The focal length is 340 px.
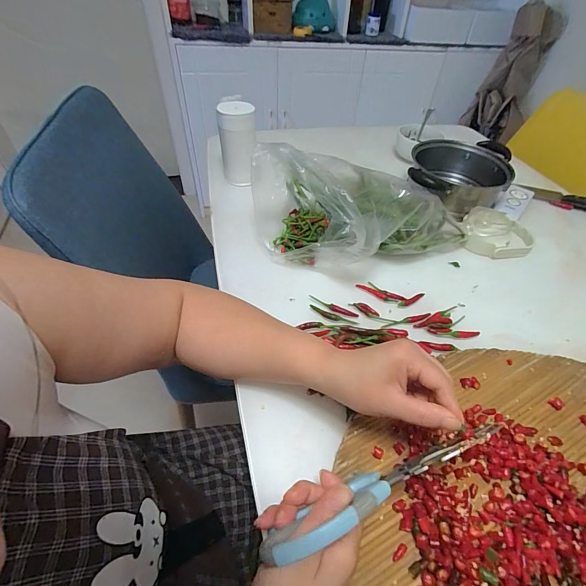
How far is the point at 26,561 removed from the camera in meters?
0.204

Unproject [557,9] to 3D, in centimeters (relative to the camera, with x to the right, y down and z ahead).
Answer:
(108.7, -115.5, 138.6)

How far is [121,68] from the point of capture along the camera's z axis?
170.2 centimetres

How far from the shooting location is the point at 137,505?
28.0cm

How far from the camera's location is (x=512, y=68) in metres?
1.500

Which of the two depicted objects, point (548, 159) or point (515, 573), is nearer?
point (515, 573)

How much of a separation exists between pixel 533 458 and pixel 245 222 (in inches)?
20.20

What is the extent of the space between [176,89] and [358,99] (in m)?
0.834

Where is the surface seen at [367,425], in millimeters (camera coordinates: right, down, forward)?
(80, 142, 350)

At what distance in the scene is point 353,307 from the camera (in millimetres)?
479

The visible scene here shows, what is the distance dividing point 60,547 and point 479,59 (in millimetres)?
2060

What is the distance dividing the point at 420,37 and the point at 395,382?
1788mm

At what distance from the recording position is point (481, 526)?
0.926 ft

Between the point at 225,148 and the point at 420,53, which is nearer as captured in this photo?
the point at 225,148

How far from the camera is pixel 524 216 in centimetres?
64.7

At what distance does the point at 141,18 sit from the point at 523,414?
192.4 cm

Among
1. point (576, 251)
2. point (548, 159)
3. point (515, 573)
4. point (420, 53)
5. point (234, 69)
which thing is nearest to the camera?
point (515, 573)

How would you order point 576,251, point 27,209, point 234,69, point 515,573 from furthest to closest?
point 234,69 → point 576,251 → point 27,209 → point 515,573

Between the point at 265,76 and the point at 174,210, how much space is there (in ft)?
3.134

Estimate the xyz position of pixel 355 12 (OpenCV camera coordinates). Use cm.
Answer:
(28.0, -122.9, 153.9)

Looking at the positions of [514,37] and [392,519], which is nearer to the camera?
[392,519]

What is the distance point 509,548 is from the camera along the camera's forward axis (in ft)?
0.884

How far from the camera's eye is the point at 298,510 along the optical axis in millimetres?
266
